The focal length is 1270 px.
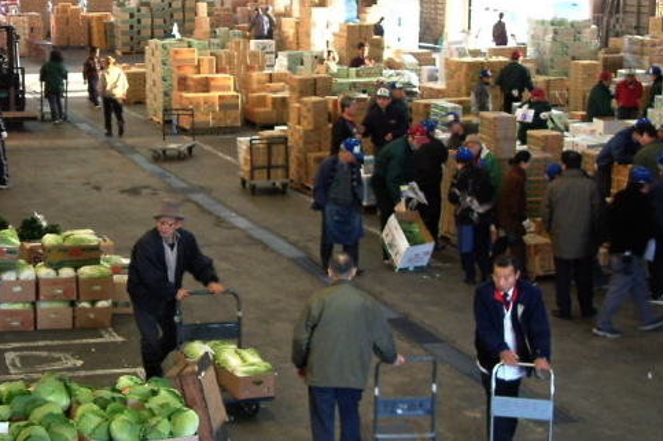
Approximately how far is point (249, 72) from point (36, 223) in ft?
46.6

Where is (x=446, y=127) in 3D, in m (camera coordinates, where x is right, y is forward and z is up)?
(1.60, 17.69, 1.30)

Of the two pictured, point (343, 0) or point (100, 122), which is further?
point (343, 0)

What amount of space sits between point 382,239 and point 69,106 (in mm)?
17385

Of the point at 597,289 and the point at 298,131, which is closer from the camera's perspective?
the point at 597,289

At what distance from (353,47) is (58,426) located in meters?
25.0

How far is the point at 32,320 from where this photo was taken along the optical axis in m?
13.3

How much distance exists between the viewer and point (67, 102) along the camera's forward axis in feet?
107

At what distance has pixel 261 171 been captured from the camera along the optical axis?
20.9m

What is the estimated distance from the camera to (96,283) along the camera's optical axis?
1352cm

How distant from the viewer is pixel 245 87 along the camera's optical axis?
95.1ft

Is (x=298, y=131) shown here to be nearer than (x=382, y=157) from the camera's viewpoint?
No

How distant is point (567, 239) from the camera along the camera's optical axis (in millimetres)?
13668

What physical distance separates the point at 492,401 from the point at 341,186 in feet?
18.9

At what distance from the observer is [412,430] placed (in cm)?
1014

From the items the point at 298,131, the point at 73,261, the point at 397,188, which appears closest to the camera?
the point at 73,261

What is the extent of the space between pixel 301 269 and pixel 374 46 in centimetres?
1639

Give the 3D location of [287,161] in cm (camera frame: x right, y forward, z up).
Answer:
(-73, 2104, 98)

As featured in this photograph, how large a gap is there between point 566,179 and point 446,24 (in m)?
29.4

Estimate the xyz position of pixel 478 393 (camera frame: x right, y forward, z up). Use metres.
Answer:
(1.34, 11.62, -1.58)

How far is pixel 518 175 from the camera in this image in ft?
48.3

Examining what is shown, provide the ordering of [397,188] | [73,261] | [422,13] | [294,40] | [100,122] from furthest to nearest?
[422,13]
[294,40]
[100,122]
[397,188]
[73,261]

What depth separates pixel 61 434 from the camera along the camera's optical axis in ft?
28.0
